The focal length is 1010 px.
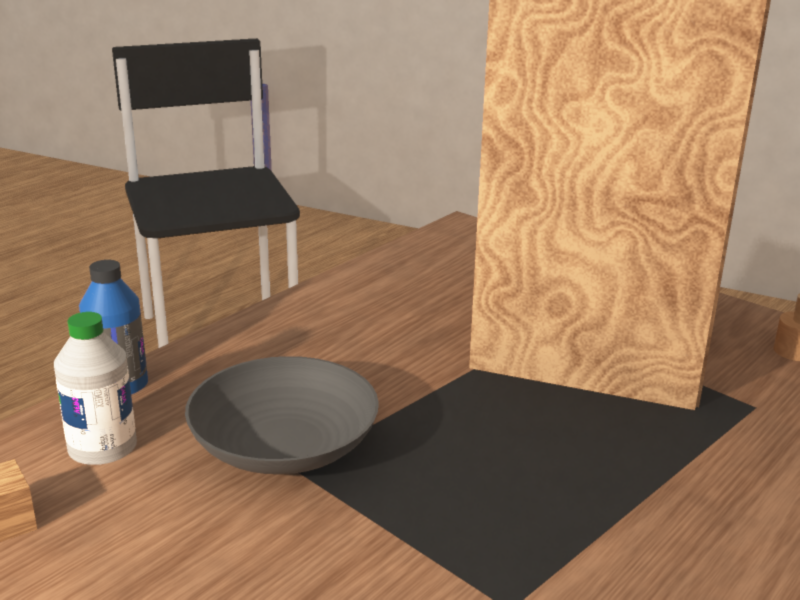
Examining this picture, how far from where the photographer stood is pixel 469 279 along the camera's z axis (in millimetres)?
1318

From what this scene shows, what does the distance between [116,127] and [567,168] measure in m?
3.67

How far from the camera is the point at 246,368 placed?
1028 mm

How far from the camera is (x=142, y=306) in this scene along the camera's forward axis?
3261 mm

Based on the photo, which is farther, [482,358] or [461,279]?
[461,279]

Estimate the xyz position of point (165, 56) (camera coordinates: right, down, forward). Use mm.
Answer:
(-668, -693, 2867)

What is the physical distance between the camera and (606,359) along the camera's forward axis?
105.4cm

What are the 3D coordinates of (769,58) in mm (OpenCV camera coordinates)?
(1137, -743, 3098)

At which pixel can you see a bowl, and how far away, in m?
(282, 414), 1.017 m

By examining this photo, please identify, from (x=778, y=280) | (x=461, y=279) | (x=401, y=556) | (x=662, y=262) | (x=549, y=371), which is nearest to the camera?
(x=401, y=556)

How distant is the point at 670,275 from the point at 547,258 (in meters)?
0.12

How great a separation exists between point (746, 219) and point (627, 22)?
8.536 ft

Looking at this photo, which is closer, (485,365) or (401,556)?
(401,556)

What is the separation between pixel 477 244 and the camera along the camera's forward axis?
1.05m

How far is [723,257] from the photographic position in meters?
0.97

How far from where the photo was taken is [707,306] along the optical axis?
0.99 metres

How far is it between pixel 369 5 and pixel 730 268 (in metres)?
1.56

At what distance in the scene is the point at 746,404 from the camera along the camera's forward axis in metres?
1.06
